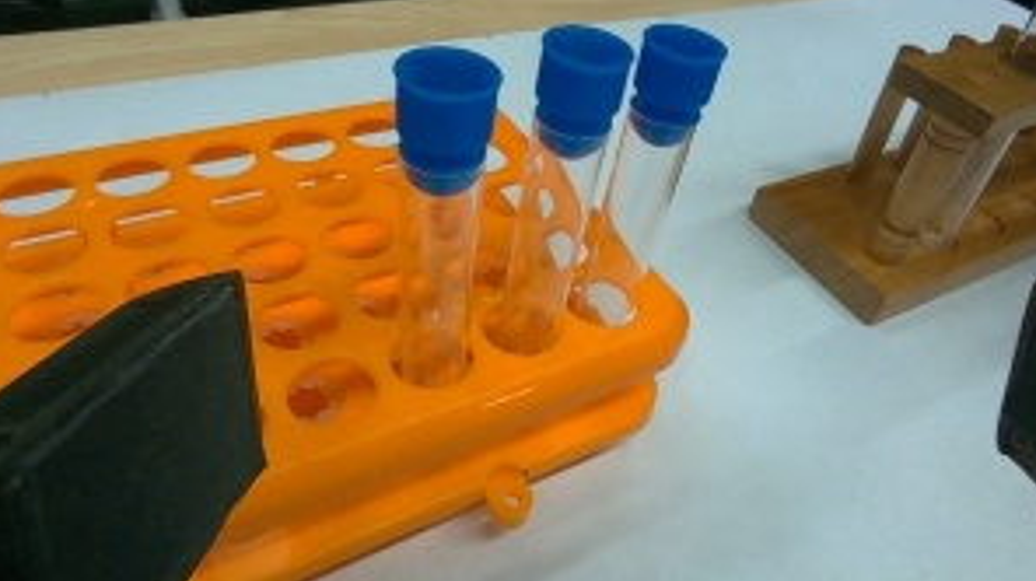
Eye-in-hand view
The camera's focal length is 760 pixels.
**Question:** Before I do anything, I need to know how wide the blue cap at (446, 75) is. (in centimeters)
**Answer:** 1.4

**Question:** What's the biggest dimension of the blue cap at (446, 75), in centimeters?
**Answer:** 2.2

**Question:** Please tell me the depth of the blue cap at (446, 75) as seen from the camera. (in centimeters)
**Answer:** 11.9

**Question:** the depth at the blue-capped test tube at (586, 54), in centimeters?
**Answer:** 13.1

**Question:** How far from the blue-capped test tube at (586, 54) is the blue cap at (446, 75), in centimeters?
**Answer:** 2.7

